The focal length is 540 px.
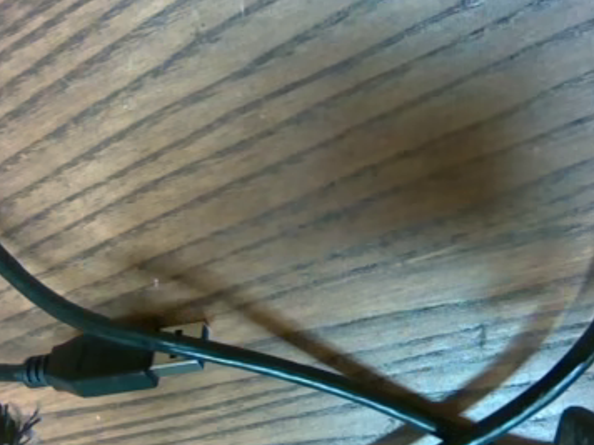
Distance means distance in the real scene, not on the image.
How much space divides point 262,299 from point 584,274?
73mm

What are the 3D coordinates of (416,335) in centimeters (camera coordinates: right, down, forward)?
(2.8, 2.7, 12.7)

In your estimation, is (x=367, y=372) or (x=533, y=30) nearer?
(x=533, y=30)

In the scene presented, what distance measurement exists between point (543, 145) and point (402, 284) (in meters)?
0.042

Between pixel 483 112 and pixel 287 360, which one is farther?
pixel 287 360

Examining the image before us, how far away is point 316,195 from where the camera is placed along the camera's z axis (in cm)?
12.4

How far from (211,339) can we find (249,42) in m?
0.073

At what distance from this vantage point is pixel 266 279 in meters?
0.131

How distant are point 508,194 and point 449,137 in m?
0.017

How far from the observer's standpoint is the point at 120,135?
130 millimetres

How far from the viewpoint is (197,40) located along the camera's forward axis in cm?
12.0

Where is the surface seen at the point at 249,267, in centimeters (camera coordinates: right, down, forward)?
(-1.2, 1.1, 13.1)

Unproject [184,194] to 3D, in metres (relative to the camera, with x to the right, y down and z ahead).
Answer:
(-0.027, -0.007, 0.130)

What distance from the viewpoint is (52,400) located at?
0.505 ft

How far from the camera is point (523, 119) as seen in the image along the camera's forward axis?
0.365ft

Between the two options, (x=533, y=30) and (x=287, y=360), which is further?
(x=287, y=360)

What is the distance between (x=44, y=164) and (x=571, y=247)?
12.5 centimetres

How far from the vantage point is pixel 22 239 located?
142 millimetres

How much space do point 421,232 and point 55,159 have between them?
91 millimetres

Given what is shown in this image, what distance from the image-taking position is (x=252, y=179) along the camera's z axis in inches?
4.95

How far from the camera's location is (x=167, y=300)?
0.453 feet
